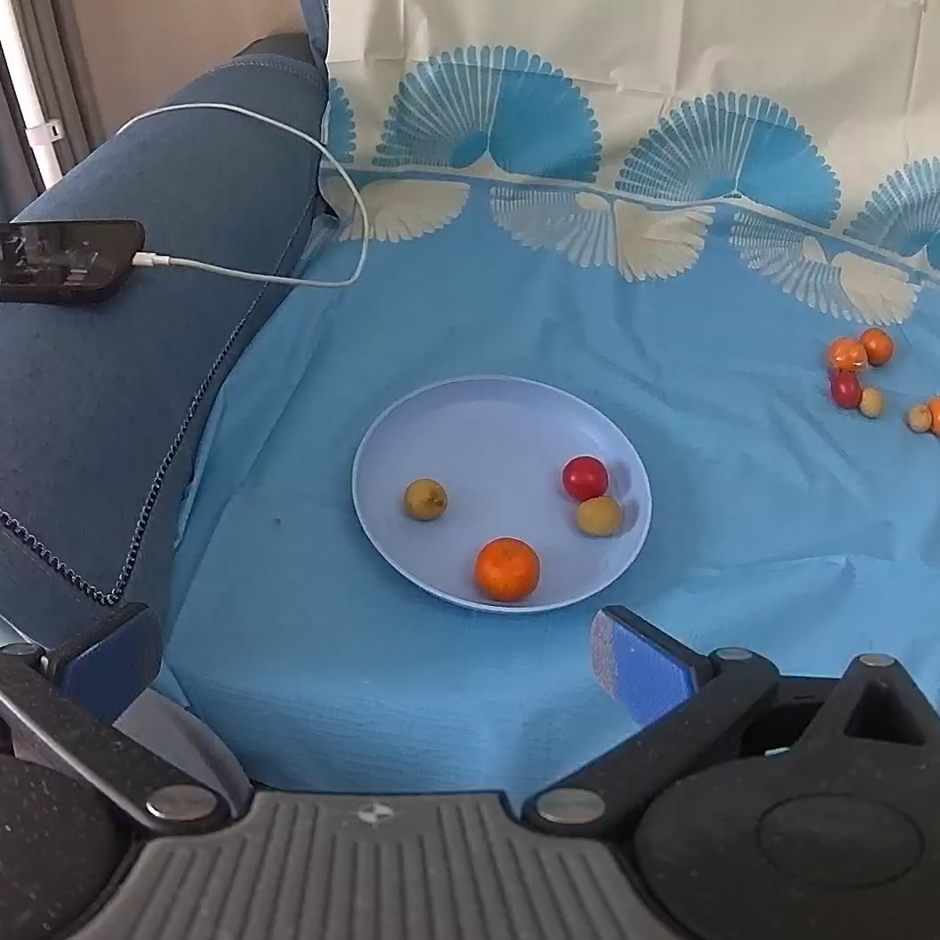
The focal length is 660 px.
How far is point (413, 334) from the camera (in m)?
0.56
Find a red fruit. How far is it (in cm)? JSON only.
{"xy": [584, 475], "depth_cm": 42.4}
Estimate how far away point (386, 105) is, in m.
0.67
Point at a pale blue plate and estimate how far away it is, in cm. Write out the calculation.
Location: (453, 426)
Opposite edges: (352, 485), (651, 501)
Apparent size = sqrt((651 - 352)**2 + (501 - 485)**2) = 299 px
Real size ~ 19.8 cm
Distance = focal length * real size / apparent size = 660 * 19.8 / 299 = 43.7 cm
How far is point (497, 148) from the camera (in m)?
0.69
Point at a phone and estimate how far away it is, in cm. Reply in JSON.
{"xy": [27, 274], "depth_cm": 35.4}
